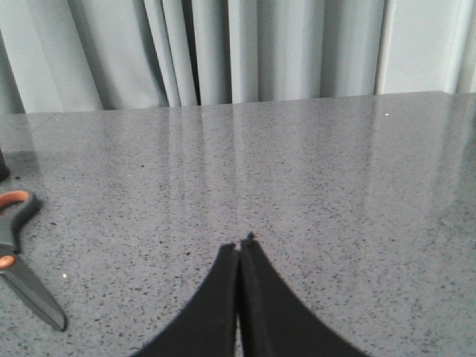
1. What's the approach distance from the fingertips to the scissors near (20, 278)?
roughly 10.5 cm
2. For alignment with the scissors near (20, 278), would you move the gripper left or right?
left
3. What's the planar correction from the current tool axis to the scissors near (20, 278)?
left 14.4 cm, down 8.0 cm
